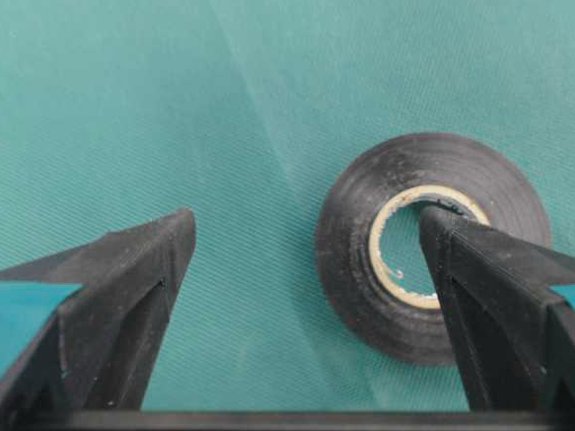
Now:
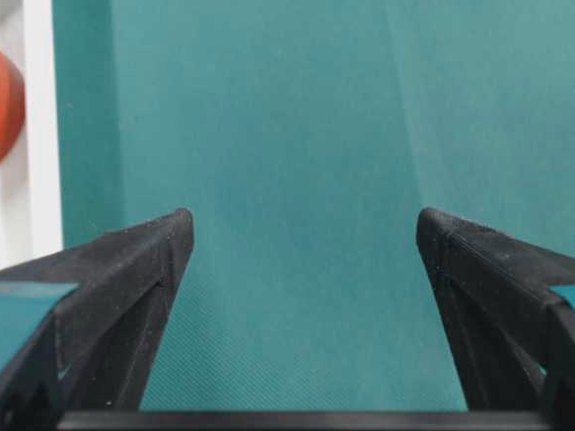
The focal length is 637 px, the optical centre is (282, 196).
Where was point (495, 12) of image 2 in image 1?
out of view
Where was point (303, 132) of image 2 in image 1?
[113, 79]
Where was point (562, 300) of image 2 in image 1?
on the gripper
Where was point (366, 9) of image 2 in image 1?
out of view
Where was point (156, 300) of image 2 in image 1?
on the gripper
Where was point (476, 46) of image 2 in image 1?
out of view
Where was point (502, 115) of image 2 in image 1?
out of view
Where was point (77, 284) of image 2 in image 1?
on the gripper
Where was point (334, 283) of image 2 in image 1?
hidden
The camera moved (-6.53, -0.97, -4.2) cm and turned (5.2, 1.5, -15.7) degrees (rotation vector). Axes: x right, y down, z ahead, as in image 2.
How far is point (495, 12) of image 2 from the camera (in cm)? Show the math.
Same point in image 1: out of view, so can't triangulate
Depth by eye ≈ 28.4 cm
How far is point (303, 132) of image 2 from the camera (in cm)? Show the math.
Same point in image 1: (113, 79)
Lens distortion: small
Without the rotation = (113, 79) rotated by (-5.2, -1.5, 15.7) degrees = (128, 94)
Parallax in x = 128 − 303 = -175 px
Pixels from centre = 128 − 282 = -154 px
Depth = (focal length × move right − pixels from centre × move ahead) ÷ parallax = (637 × (-6.53) − (-154) × (-4.2)) ÷ (-175) = (-4159.61 − 646.8) ÷ (-175) = -4806.41 ÷ (-175) = 27.5 cm
